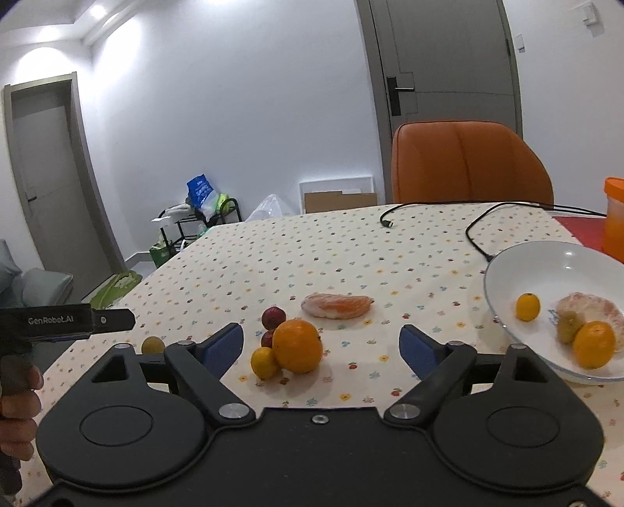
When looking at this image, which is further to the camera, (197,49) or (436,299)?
(197,49)

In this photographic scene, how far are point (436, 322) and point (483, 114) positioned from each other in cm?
164.2

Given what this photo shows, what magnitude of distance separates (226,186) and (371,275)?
1846 millimetres

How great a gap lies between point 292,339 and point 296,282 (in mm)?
145

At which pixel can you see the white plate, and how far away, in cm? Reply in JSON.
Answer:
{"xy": [546, 259], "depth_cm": 26.0}

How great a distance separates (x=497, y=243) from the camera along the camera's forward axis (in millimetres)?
360

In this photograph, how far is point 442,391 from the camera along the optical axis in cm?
6.4

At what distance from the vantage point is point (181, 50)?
1526 mm

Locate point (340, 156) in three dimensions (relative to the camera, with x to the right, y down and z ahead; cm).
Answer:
(11.8, -62.3, 169.5)

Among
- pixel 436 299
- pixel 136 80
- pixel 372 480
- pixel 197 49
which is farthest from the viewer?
pixel 136 80

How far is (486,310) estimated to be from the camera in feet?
0.83

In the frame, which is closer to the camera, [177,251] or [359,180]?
[359,180]

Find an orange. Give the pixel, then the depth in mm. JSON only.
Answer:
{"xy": [297, 345], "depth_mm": 219}

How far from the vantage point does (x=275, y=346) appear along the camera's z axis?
0.23m

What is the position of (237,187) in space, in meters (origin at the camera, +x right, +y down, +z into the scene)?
(-0.581, -0.500, 1.940)

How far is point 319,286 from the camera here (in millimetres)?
348

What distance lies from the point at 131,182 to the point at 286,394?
267.6 centimetres

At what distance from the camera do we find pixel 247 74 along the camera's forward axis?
1.55 m

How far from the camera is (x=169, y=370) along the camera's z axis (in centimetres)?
7.7
